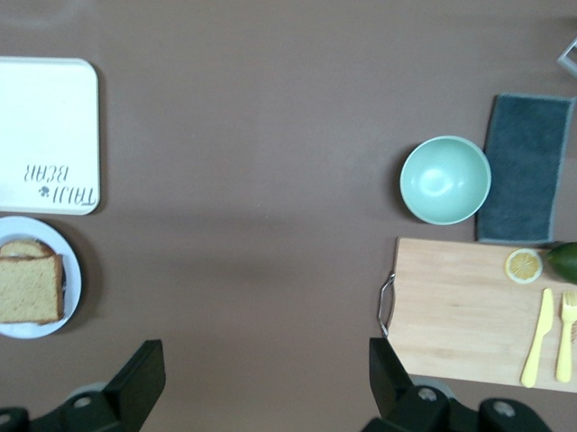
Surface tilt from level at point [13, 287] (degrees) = 15
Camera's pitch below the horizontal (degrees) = 83
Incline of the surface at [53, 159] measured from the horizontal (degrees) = 0
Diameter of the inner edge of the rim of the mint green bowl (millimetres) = 123
